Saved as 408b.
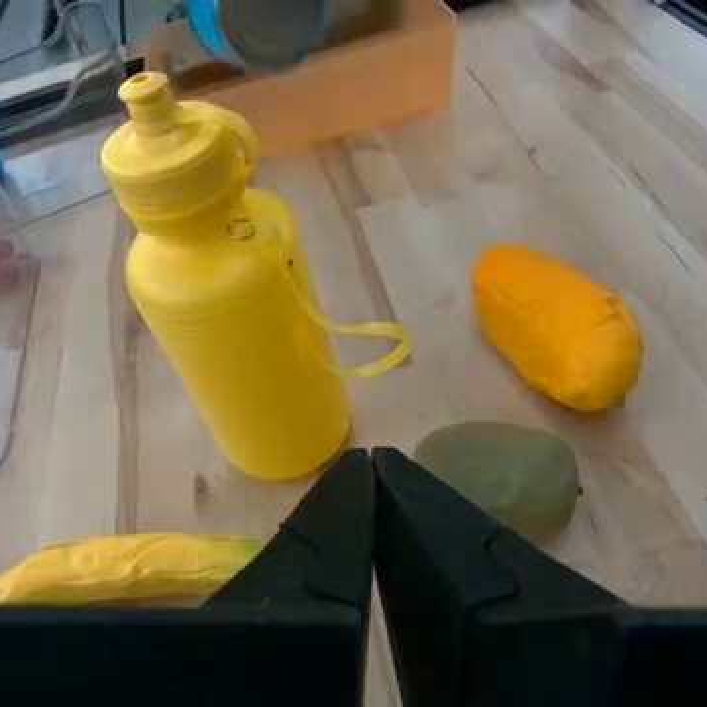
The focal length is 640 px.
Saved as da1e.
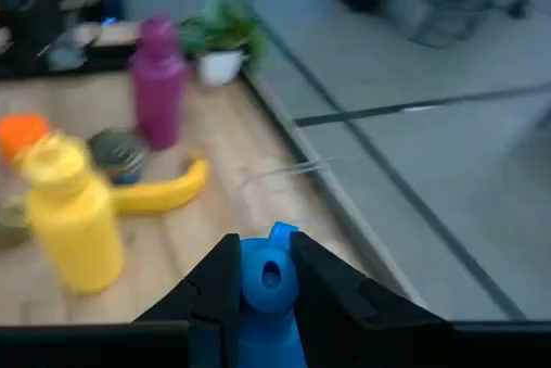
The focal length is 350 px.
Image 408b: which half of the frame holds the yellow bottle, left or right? Left.
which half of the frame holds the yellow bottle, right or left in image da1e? Left.
